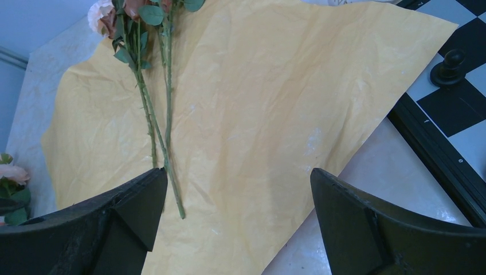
To lose sight of the black pawn as quickly as possible by panning, which way should the camera go, left or right? Answer: left
If something struck the black pawn on its right as seen in the photo, would the black pawn move toward the edge or the middle of the frame? Answer: the middle
